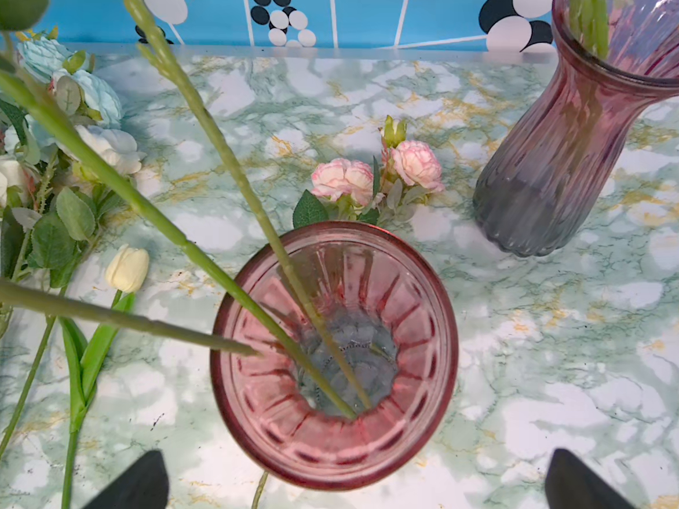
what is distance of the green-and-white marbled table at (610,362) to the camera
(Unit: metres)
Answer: 0.348 metres
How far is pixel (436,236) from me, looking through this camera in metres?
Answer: 0.407 metres
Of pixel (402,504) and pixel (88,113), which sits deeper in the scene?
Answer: pixel (88,113)
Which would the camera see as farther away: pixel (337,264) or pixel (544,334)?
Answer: pixel (544,334)
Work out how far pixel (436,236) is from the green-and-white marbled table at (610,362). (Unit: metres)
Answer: 0.189 metres
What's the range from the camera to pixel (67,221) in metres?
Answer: 0.399 metres
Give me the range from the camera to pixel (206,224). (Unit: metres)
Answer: 0.427 metres
